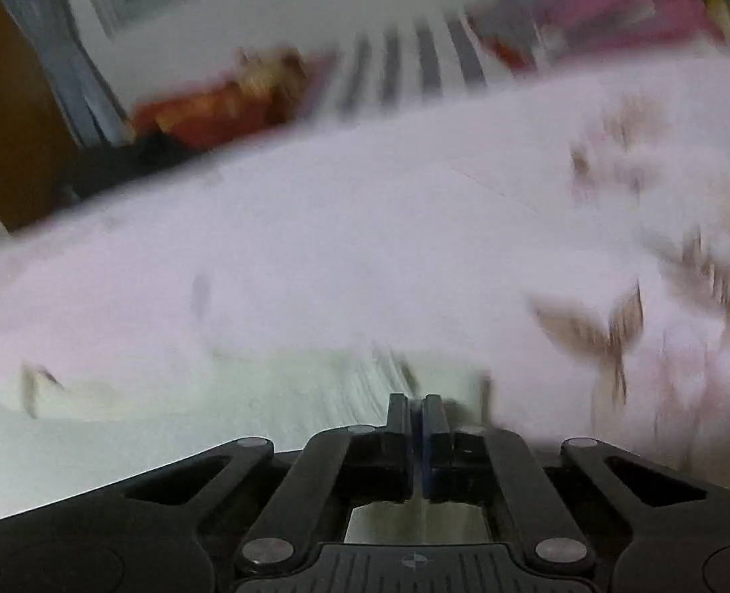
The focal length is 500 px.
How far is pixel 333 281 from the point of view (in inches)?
9.58

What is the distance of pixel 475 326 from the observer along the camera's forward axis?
0.653 ft

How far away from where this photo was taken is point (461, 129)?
305mm

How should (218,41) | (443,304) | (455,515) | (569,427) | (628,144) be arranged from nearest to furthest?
(455,515), (569,427), (443,304), (628,144), (218,41)

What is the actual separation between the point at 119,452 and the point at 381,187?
0.20 metres

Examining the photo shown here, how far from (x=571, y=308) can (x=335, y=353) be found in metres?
0.10

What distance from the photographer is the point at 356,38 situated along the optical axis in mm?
1586

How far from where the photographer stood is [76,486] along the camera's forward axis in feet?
0.65

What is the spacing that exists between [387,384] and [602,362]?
81 millimetres

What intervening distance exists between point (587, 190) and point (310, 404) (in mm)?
169

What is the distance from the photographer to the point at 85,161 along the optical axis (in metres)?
1.04

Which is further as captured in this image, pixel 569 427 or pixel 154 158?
pixel 154 158

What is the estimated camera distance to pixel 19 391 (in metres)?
0.27

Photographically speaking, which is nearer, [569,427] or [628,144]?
[569,427]

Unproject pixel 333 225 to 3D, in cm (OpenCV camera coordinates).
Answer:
(-1.8, -3.9, 27.5)

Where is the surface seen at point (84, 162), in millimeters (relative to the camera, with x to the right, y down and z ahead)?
(-689, -317, 1045)

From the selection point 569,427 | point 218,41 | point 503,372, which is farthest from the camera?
point 218,41

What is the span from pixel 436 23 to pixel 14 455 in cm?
163.1

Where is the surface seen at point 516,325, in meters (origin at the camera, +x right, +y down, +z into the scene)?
(0.061, 0.012, 0.193)

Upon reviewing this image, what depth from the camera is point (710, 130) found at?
9.05 inches

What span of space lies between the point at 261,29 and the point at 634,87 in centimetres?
163.1

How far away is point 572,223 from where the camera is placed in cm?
22.0

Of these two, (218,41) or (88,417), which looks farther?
(218,41)
